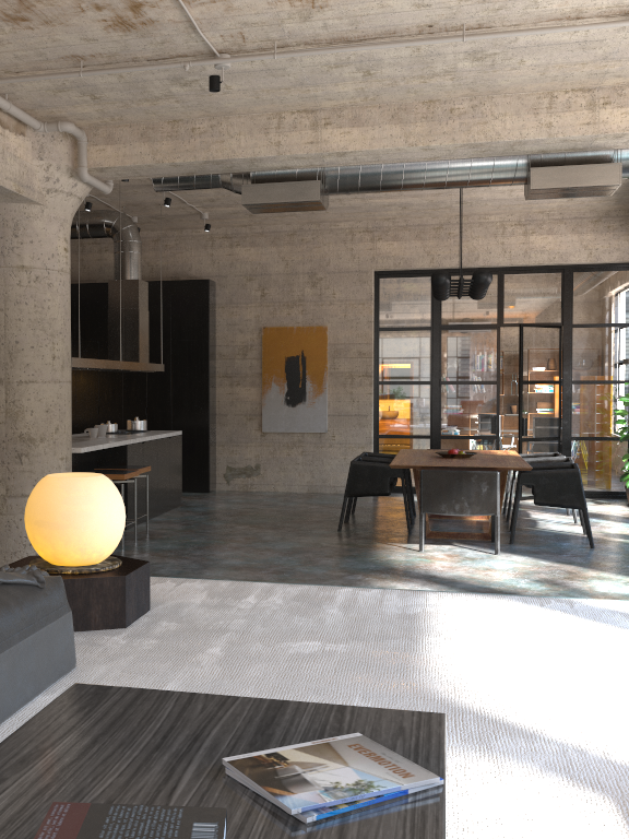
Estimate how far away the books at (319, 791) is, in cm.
182.3
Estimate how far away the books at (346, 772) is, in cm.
182.3
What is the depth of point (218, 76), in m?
6.23
